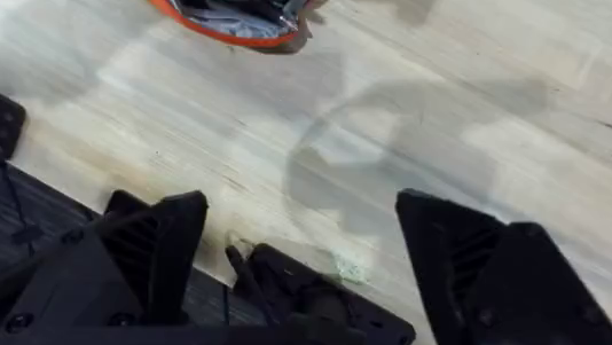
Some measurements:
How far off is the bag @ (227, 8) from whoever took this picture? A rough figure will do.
0.38 meters
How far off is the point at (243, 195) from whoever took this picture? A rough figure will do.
0.46 meters
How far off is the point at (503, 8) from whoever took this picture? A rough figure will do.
0.39 meters
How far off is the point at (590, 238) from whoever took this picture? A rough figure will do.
0.42 meters
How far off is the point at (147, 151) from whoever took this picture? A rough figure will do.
0.46 meters
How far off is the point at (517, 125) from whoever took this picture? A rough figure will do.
0.41 meters
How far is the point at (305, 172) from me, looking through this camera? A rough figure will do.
0.44 meters
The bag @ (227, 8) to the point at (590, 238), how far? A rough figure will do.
0.42 meters
